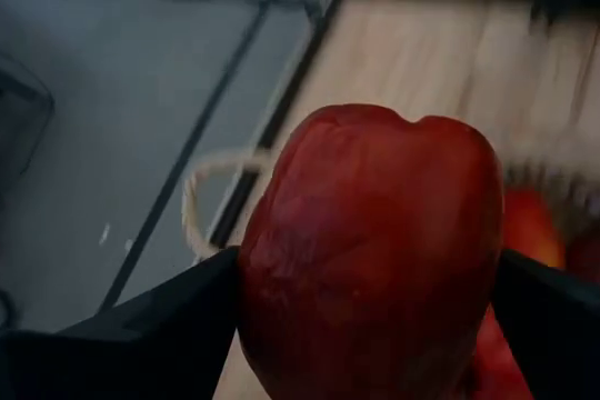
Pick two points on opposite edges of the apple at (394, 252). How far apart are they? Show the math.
Physical size: about 6.6 cm
Endpoints: (239, 252), (499, 252)
Size in pixels = 499 - 239 = 260 px
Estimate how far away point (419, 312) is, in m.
0.080
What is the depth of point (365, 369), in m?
0.082
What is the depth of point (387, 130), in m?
0.084
